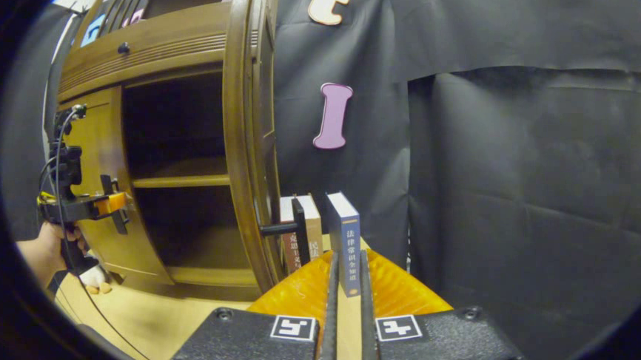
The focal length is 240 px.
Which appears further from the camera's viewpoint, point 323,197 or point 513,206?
point 323,197

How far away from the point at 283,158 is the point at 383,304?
0.978 m

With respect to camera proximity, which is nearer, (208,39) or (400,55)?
(208,39)

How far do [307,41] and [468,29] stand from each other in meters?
0.680

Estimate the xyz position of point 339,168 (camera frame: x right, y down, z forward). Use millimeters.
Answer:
(86, -61, 1081)

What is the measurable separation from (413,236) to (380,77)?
87.5 centimetres

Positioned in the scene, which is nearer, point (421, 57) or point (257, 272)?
point (257, 272)

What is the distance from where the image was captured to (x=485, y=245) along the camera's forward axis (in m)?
0.542

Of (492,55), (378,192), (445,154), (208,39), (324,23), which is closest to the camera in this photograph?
(208,39)

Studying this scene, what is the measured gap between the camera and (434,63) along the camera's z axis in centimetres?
64.6

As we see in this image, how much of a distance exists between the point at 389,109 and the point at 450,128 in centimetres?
43.7

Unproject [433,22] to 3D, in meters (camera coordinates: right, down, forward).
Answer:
(0.388, -0.636, 0.595)

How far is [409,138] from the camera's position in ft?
3.317

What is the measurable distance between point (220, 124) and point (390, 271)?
67.4 centimetres

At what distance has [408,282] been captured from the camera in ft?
0.331

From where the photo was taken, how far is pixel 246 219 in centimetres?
35.9

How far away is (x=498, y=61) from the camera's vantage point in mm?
399

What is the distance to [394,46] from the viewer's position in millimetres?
928

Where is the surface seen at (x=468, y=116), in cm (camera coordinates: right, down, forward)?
(41.8, -19.9, 55.3)

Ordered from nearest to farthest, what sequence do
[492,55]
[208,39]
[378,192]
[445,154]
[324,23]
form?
[208,39] → [492,55] → [445,154] → [324,23] → [378,192]

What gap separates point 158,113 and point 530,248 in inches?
45.13

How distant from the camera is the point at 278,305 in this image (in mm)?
89

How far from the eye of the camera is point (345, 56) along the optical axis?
3.010 ft
